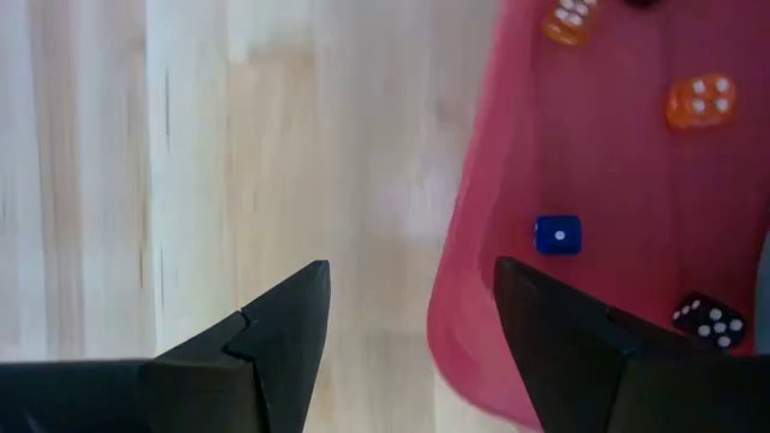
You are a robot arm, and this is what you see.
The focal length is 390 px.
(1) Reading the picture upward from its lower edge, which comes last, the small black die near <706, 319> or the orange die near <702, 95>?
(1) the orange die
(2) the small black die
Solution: (1)
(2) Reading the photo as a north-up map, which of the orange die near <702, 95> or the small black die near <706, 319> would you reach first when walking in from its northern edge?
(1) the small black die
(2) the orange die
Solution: (2)
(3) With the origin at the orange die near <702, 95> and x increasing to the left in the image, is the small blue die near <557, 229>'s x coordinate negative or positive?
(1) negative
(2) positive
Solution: (2)
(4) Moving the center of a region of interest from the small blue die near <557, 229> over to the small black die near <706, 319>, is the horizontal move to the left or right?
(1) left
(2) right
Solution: (2)
